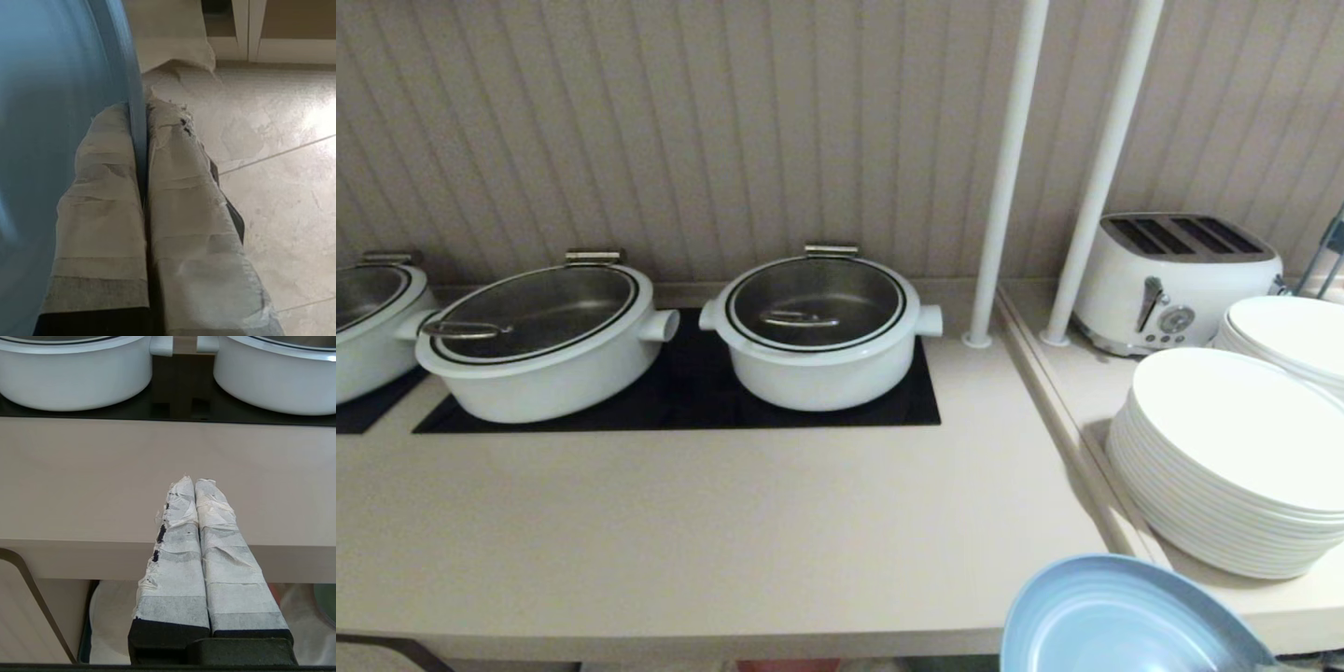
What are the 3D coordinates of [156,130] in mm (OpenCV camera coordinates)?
(-3, -9, 118)

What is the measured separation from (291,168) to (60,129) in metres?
1.00

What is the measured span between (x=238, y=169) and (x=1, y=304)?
3.228ft

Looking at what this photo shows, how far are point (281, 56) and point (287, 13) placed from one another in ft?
0.73

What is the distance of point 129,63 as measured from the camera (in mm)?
117

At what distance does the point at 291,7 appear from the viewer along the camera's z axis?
0.69m

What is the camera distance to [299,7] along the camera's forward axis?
68.7 centimetres

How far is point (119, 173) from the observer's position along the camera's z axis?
0.344ft

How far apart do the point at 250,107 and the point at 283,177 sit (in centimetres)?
16.8

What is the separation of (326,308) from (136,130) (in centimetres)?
112.2

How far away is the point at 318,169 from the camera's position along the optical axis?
109.7cm

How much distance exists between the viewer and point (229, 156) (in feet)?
3.68

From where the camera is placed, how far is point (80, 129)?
14.5cm

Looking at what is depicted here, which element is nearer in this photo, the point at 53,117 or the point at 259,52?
the point at 53,117

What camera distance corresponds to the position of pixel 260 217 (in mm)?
1134

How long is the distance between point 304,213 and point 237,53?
0.42 metres

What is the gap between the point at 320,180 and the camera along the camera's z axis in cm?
110.0

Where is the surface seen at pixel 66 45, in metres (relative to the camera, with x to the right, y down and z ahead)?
(-0.029, -0.035, 0.139)

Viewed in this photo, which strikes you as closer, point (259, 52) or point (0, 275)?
point (0, 275)

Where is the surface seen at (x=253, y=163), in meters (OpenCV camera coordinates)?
(0.183, -0.010, 1.118)
